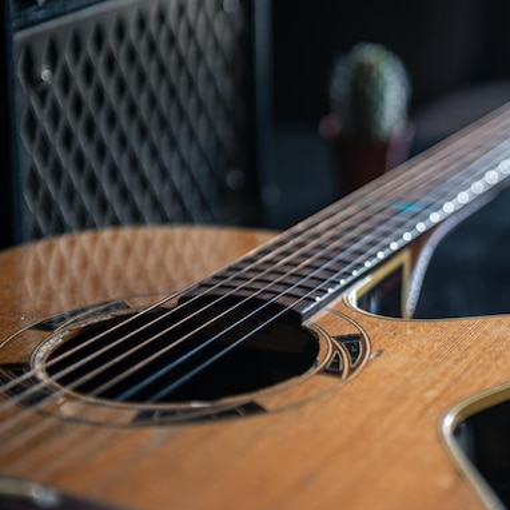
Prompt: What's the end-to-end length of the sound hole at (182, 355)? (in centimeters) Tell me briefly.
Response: About 10.0 cm.

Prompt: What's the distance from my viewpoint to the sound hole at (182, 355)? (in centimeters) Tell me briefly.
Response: The camera is 62.4 cm from the sound hole at (182, 355).

